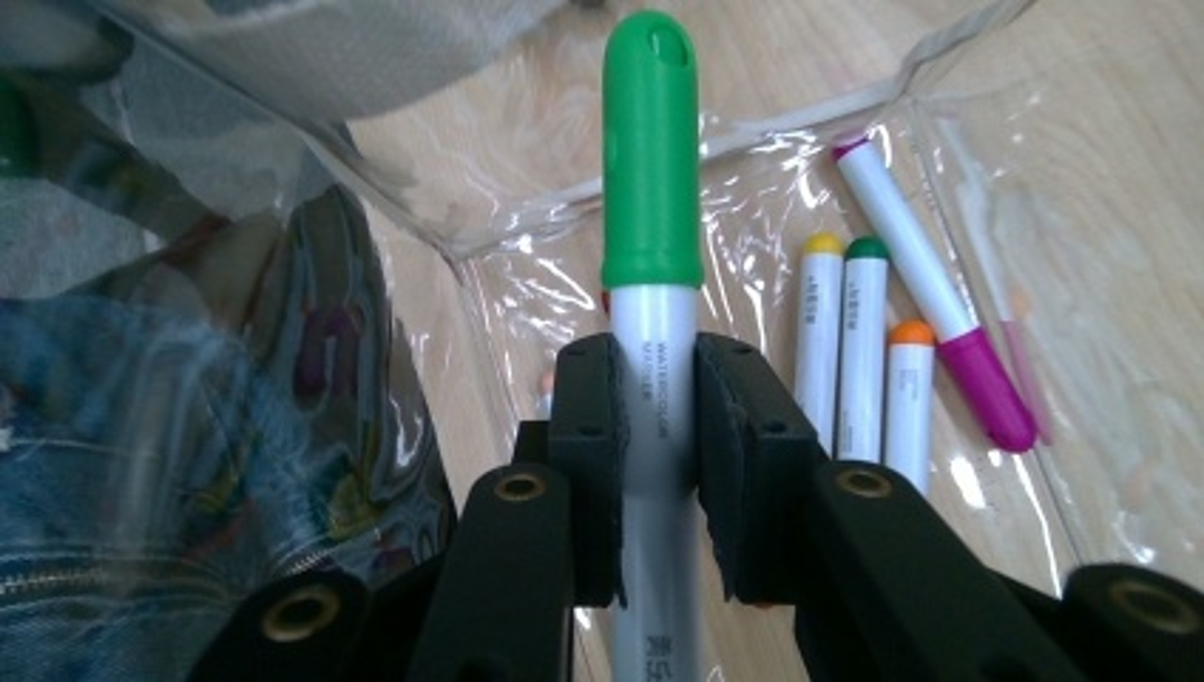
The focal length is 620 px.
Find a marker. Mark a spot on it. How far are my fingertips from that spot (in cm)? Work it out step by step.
Where the fingertips would meet: at (649, 377), depth ≈ 11.2 cm
Marker: at (964, 345), depth ≈ 22.4 cm
Ahead = object depth - fingertip depth = 22.4 - 11.2 = 11.2 cm
Right of the fingertips ≈ 12.4 cm
Down from the fingertips ≈ -0.5 cm
Straight-line distance = √(ahead² + right² + down²) = √(11.2² + 12.4² + (-0.5)²) = 16.7 cm
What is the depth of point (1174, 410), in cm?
22.9
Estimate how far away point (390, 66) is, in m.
0.101
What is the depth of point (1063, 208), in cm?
24.1
